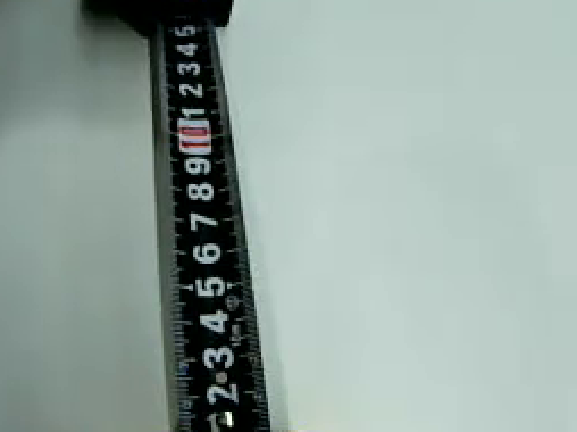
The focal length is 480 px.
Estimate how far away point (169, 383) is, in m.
0.131
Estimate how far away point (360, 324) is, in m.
0.136
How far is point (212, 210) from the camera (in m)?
0.137
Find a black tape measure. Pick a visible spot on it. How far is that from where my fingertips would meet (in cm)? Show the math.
Where the fingertips would meet: at (242, 417), depth ≈ 12.5 cm
Black tape measure: at (221, 410), depth ≈ 10.8 cm
Ahead = object depth - fingertip depth = 10.8 - 12.5 = -1.7 cm
Right of the fingertips ≈ -0.6 cm
Down from the fingertips ≈ -1.1 cm
Straight-line distance = √(ahead² + right² + down²) = √((-1.7)² + (-0.6)² + (-1.1)²) = 2.1 cm
